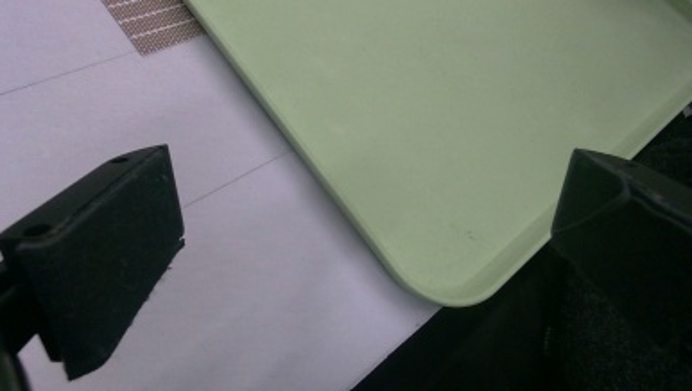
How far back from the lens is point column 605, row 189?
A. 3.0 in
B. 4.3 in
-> A.
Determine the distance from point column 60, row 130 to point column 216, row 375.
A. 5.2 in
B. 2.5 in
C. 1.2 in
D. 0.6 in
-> A.
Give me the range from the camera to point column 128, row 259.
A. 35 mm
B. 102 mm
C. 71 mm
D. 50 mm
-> C.
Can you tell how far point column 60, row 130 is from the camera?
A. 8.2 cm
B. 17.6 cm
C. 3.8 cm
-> B.
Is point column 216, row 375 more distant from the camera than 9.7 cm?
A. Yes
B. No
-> A.
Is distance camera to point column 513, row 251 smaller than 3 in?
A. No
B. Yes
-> A.
